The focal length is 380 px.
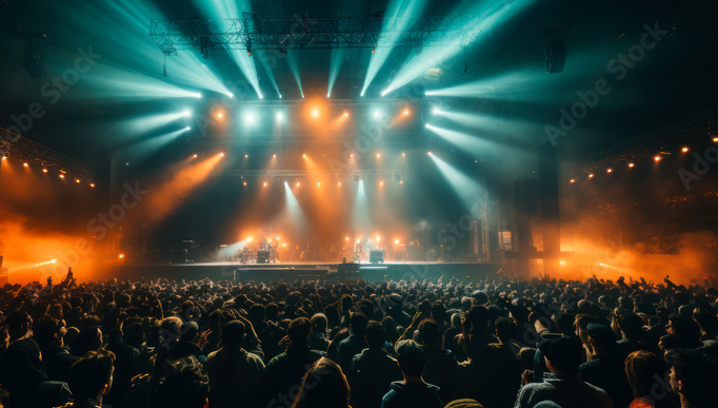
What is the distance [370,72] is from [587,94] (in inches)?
311

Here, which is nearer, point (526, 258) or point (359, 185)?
point (526, 258)

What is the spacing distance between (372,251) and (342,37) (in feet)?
40.1

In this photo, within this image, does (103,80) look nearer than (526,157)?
Yes

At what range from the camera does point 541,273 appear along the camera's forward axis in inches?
704

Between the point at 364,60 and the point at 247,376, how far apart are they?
43.9ft

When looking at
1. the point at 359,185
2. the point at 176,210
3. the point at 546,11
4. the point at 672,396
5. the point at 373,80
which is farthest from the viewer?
the point at 359,185

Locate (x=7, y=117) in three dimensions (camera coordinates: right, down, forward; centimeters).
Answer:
(-1312, -321, 1303)

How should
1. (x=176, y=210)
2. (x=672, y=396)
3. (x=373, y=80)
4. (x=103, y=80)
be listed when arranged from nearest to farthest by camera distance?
(x=672, y=396) → (x=103, y=80) → (x=373, y=80) → (x=176, y=210)

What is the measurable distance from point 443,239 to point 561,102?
11.3 meters

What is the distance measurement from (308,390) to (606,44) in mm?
14149

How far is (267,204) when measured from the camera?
88.9ft

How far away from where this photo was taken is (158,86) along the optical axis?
14.3 meters

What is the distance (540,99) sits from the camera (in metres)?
15.9

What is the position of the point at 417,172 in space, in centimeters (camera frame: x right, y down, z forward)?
(356, -192, 2541)

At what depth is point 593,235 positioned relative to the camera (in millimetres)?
21286

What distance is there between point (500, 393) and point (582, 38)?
12.1m

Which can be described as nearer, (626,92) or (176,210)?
(626,92)

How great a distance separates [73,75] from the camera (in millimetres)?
12404

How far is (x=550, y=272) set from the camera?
58.3 ft

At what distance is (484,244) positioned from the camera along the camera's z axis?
2163 cm

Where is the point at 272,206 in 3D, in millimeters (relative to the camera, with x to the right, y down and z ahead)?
(-6502, 238, 27273)

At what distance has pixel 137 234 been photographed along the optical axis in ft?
65.1
